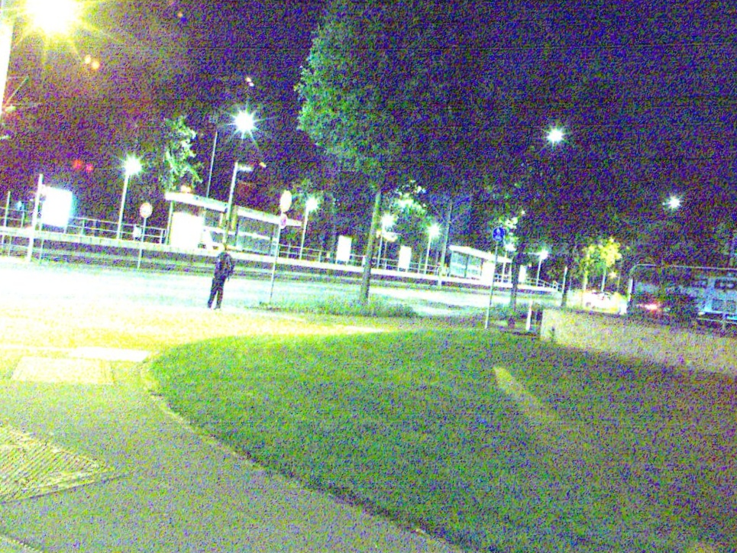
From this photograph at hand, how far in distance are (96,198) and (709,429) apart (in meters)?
55.3

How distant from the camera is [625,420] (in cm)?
598

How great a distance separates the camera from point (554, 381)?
678 cm

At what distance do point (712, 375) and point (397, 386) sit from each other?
9.60ft

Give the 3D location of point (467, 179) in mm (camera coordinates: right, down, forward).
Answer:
(3359, -3171, 25827)

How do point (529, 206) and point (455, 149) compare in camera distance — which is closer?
point (455, 149)

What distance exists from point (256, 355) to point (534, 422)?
414 centimetres

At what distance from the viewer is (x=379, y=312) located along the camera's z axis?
78.3ft

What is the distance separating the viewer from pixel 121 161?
53.8 metres

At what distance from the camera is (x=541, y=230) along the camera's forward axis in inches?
1490

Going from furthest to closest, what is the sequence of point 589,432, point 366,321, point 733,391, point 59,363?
1. point 366,321
2. point 59,363
3. point 733,391
4. point 589,432

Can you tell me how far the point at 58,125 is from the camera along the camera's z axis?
69752 mm

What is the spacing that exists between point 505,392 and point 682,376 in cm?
169

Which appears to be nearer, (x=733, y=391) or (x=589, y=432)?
(x=589, y=432)

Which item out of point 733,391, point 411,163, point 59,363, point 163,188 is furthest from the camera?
point 163,188

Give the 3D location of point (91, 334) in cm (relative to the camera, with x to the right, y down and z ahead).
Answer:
(-407, 82, 1097)

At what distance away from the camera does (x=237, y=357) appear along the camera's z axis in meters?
8.94

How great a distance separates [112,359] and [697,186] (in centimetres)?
7121

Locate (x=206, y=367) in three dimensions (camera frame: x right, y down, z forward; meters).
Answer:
(-1.82, 0.97, 8.41)

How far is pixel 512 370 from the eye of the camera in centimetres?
712

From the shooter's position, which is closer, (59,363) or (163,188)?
(59,363)

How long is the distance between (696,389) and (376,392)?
2.79 meters

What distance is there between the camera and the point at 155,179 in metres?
55.0
